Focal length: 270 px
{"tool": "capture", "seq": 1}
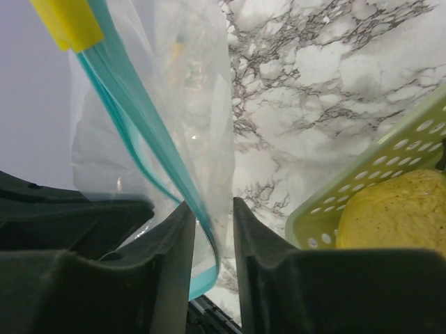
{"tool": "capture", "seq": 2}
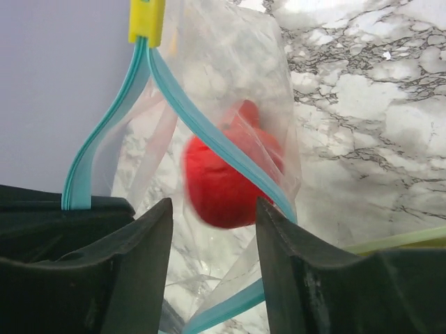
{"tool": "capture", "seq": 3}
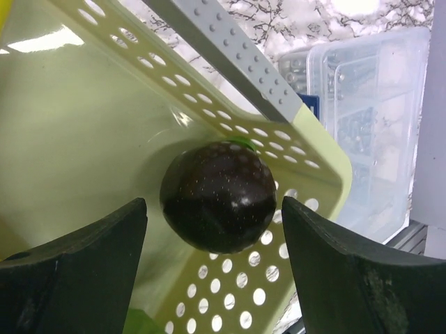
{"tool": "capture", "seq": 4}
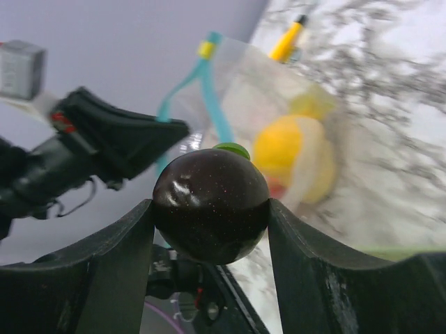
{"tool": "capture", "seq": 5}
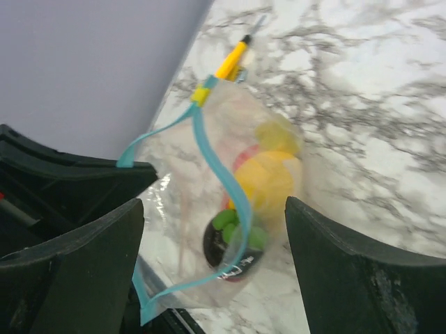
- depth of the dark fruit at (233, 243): 0.214 m
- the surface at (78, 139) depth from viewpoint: 0.572 m
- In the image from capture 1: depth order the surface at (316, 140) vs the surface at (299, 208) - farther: the surface at (316, 140)
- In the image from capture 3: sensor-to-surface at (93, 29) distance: 0.121 m
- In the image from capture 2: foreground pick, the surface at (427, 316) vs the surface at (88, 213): the surface at (427, 316)
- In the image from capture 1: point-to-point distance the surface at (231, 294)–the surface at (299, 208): 0.284 m
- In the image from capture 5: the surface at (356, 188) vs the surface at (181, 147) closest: the surface at (356, 188)
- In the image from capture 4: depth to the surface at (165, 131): 0.297 m
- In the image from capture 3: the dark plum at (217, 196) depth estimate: 0.134 m
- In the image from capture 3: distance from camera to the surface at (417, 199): 0.433 m
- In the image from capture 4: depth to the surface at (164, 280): 0.487 m
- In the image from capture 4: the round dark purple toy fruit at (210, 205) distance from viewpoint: 0.126 m
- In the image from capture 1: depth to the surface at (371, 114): 0.234 m
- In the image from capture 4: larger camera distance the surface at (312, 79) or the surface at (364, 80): the surface at (312, 79)
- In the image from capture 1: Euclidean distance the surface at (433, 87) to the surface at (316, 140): 0.108 m
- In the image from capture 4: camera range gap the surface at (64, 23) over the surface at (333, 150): 0.124 m
